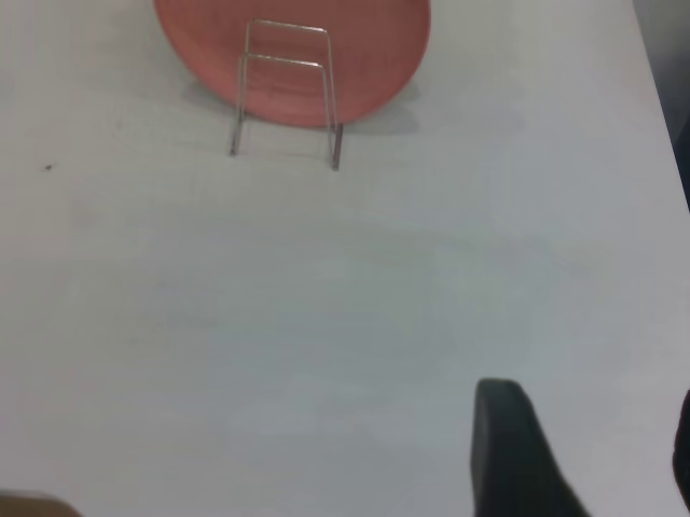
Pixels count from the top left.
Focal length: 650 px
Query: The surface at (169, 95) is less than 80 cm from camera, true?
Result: yes
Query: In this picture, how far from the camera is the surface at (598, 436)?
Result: 44 cm
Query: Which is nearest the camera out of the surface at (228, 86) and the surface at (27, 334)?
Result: the surface at (27, 334)
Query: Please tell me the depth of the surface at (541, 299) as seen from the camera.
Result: 49 cm
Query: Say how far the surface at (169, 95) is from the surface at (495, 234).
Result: 30 cm
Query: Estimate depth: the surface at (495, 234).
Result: 52 cm
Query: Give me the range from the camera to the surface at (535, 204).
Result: 53 cm
